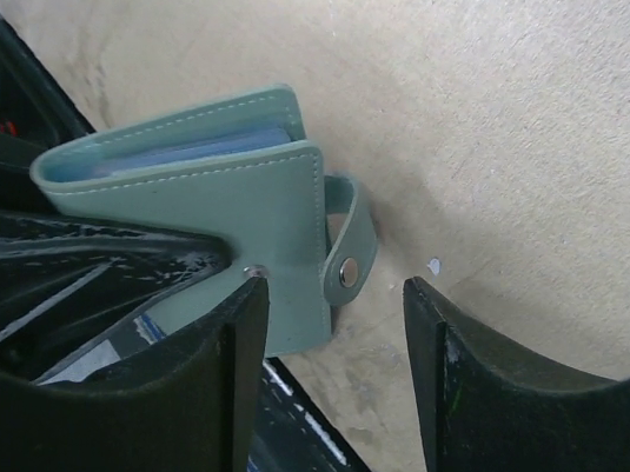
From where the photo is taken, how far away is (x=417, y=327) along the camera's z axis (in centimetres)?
12.0

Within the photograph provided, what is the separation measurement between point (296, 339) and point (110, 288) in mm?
80

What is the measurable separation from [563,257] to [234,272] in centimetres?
10.7

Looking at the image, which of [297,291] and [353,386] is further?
[353,386]

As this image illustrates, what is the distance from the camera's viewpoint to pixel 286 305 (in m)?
0.18

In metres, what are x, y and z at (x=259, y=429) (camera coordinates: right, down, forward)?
(-0.029, 0.103, 0.246)

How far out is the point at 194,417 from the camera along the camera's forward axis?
0.07 metres

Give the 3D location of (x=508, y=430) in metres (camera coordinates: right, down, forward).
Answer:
(0.024, 0.024, 0.056)

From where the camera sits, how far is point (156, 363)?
0.08m

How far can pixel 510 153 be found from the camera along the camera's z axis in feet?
0.47

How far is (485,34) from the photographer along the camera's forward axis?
0.14 metres

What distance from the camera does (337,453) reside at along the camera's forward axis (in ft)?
0.70

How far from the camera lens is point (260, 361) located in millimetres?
131

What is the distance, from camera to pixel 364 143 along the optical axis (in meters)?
0.18

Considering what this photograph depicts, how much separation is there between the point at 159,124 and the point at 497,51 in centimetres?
10.4

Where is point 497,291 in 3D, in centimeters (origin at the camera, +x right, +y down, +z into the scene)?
(6.2, 1.9, 15.4)

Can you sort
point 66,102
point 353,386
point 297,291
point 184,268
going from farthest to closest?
1. point 66,102
2. point 353,386
3. point 297,291
4. point 184,268

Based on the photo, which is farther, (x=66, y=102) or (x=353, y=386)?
(x=66, y=102)

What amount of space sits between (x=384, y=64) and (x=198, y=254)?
0.09m

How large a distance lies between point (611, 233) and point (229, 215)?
0.11m

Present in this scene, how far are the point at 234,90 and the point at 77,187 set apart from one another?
107 mm

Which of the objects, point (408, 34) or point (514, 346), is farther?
point (408, 34)

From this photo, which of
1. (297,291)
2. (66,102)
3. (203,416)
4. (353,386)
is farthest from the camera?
(66,102)
